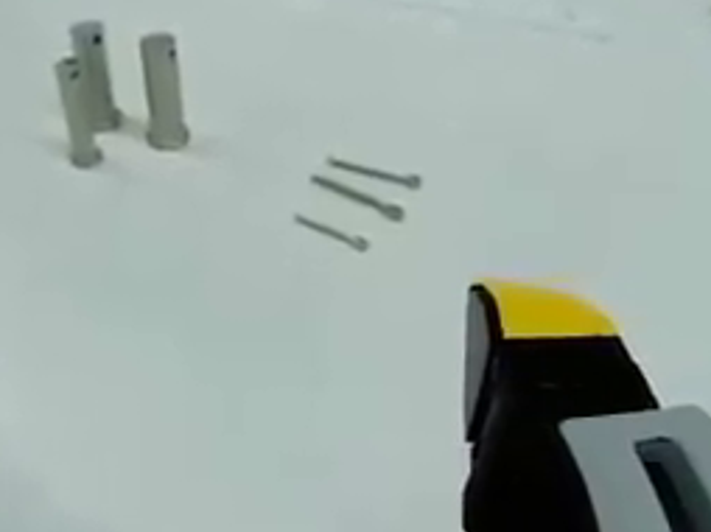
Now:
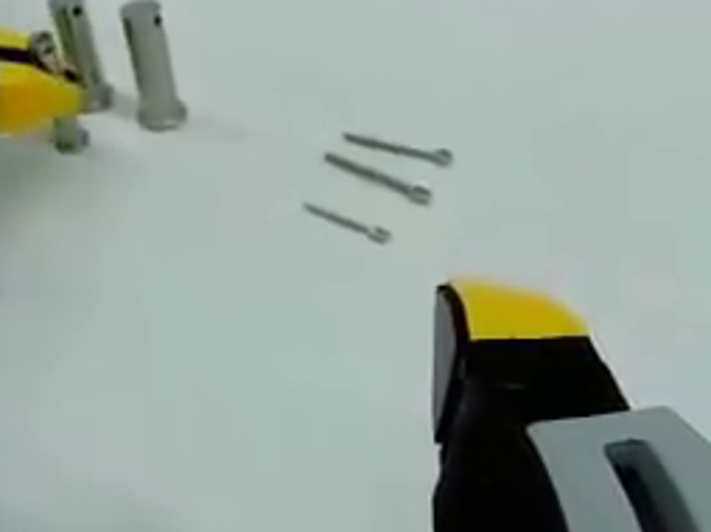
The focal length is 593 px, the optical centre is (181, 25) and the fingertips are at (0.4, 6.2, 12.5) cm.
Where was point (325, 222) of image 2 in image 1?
[311, 232]
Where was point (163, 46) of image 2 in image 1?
[175, 76]
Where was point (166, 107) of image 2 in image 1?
[172, 130]
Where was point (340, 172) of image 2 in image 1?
[324, 190]
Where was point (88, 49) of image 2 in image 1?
[103, 74]
